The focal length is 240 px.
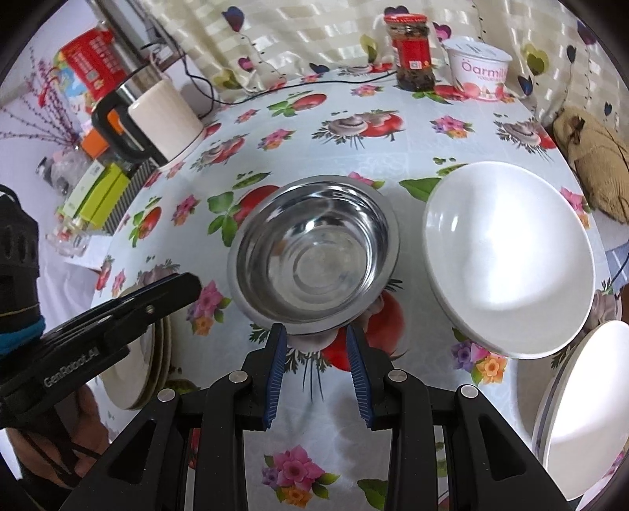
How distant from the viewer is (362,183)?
173 mm

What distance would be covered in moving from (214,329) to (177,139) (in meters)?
0.414

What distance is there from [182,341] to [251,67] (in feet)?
1.933

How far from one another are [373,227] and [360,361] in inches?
4.19

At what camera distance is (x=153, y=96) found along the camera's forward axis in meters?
0.299

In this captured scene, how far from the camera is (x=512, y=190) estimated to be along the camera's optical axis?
10.5cm

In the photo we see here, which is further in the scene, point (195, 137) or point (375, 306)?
point (195, 137)

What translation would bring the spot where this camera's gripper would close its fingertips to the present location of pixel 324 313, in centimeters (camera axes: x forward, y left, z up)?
(4.0, -0.6, 0.4)

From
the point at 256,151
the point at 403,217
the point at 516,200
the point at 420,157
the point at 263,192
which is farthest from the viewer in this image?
the point at 256,151

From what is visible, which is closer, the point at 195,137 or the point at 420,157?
the point at 420,157

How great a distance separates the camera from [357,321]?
171 mm

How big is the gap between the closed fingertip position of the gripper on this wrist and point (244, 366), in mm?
51

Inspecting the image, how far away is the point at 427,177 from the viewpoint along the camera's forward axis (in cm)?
20.5

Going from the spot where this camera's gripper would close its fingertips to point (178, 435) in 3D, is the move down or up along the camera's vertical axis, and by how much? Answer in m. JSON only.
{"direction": "down", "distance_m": 0.017}

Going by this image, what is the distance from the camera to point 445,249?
10.7 cm

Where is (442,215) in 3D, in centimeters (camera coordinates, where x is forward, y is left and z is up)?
(11.1, -6.7, 2.7)

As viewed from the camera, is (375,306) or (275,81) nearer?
(375,306)

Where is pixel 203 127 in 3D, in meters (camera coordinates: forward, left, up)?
(0.443, 0.250, 0.318)

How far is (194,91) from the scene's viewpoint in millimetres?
449

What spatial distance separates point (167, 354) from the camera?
0.642 feet

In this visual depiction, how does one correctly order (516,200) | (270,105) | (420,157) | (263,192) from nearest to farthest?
1. (516,200)
2. (420,157)
3. (263,192)
4. (270,105)

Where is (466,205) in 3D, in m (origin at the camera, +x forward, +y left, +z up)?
(0.115, -0.087, 0.035)

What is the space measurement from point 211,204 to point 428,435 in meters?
0.328

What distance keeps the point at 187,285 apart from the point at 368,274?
126mm

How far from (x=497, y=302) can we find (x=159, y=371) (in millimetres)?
281

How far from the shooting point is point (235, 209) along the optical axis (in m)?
0.273

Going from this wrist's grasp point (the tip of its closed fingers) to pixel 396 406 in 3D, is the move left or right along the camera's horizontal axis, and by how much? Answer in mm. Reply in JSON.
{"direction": "right", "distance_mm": 26}
